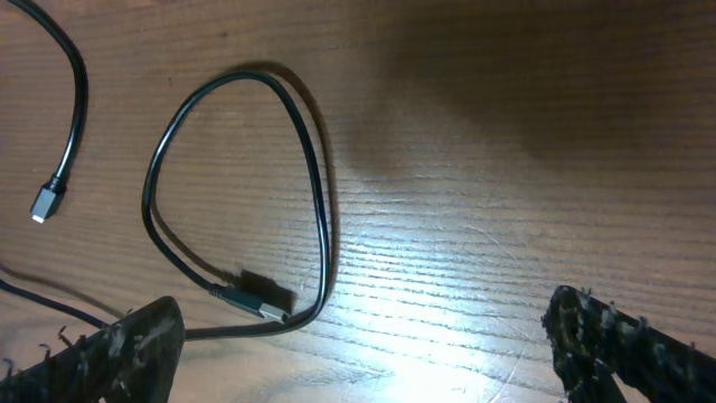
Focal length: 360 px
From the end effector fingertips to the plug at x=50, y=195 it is 0.211 m.
